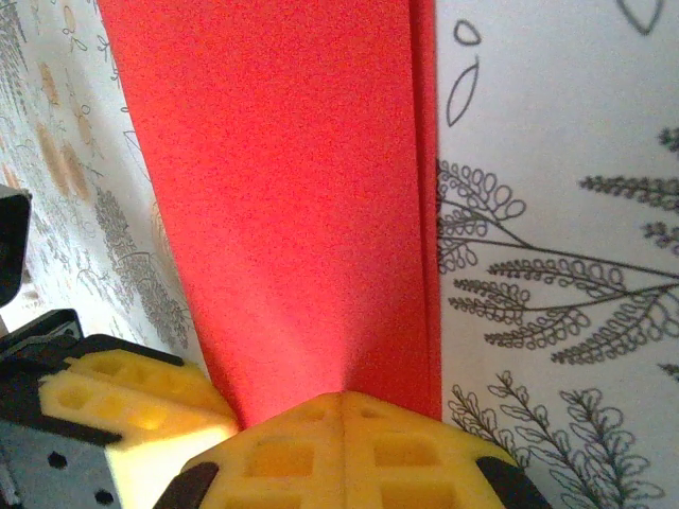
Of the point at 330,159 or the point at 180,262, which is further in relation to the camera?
the point at 180,262

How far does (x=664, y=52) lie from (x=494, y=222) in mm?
24

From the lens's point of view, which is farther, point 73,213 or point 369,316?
point 73,213

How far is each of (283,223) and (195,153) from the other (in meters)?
0.04

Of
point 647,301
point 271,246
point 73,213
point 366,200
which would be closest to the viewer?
point 647,301

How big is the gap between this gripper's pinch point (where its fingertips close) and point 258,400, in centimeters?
4.4

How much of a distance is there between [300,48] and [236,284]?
65 millimetres

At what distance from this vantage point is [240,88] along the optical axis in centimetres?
8.0

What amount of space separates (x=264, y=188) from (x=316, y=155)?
19mm

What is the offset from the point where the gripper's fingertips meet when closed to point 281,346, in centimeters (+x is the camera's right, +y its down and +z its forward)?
(-1.7, -1.2, 1.1)

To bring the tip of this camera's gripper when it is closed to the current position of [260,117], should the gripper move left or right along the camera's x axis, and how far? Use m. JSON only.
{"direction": "left", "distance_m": 0.017}

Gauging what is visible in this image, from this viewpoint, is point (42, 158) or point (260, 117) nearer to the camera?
point (260, 117)

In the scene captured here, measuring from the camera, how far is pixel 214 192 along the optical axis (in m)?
0.10

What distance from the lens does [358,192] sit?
0.07 metres

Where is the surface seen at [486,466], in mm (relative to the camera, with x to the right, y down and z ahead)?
(21, 31, 60)

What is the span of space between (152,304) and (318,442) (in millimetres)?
135

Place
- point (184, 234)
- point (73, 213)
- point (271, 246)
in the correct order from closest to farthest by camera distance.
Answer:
1. point (271, 246)
2. point (184, 234)
3. point (73, 213)

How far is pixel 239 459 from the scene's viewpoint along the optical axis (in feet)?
0.21

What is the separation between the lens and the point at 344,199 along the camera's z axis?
0.232 ft

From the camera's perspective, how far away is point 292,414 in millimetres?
78

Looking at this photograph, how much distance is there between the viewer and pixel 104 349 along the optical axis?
15.5 centimetres

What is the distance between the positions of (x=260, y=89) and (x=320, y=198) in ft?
0.08

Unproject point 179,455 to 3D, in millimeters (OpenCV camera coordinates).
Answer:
(-50, 62, 127)

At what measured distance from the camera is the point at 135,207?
152 millimetres

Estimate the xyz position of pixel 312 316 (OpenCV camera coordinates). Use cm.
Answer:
(-0.7, 1.4, 9.0)

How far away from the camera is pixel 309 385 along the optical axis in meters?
0.10

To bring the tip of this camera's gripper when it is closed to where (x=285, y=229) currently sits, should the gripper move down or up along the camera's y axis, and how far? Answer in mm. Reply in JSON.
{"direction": "up", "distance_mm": 41}
